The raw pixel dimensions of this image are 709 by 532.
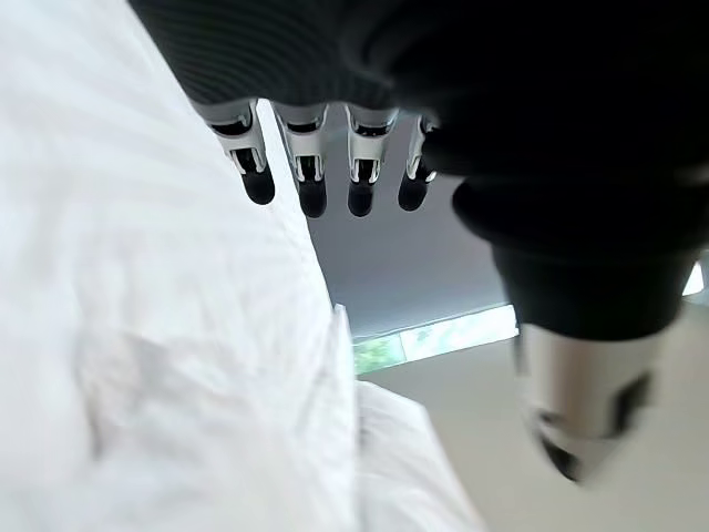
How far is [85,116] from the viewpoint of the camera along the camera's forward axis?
1.037ft

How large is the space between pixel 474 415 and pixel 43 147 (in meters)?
1.587

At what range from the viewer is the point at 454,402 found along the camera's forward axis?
63.54 inches

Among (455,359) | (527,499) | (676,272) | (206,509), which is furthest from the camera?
(455,359)

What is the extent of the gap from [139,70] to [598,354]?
20.26 inches

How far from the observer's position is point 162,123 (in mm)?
424

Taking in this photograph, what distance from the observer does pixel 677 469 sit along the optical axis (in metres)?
1.132

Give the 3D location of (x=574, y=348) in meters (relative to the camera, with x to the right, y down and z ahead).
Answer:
(0.045, 0.013, 0.074)

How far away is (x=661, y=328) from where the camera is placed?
0.219 ft

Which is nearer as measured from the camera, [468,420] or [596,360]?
[596,360]

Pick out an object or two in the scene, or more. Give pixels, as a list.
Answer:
- white cloth (155, 334)

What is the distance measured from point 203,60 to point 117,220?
0.328 m

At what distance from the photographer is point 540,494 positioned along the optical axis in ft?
3.702

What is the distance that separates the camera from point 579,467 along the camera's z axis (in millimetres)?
92

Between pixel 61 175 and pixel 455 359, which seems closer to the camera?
pixel 61 175

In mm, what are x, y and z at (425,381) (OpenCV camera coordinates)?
(333, 501, 1810)

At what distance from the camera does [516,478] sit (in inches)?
47.14

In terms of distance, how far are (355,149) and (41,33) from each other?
12.73 inches
